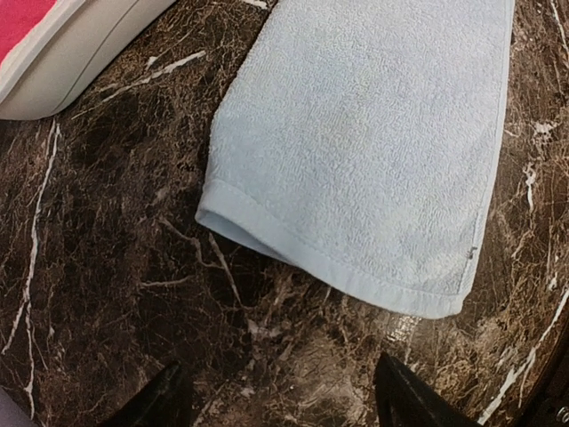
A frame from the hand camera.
[request] What's the 3D distance point (420, 374) to point (230, 183)?
Options: 0.08 meters | 0.04 meters | 0.16 meters | 0.02 meters
[reply] 0.16 meters
[request] How much distance separates the camera from point (63, 64)?
Options: 0.07 meters | 0.14 meters
[reply] 0.14 meters
[request] Give an estimate of the distance between point (336, 330) and point (156, 237).
Options: 0.12 meters | 0.23 meters | 0.45 meters
[reply] 0.12 meters
[request] Distance of point (61, 80) relative to point (498, 302)?
Options: 0.32 meters | 0.22 meters
[reply] 0.32 meters
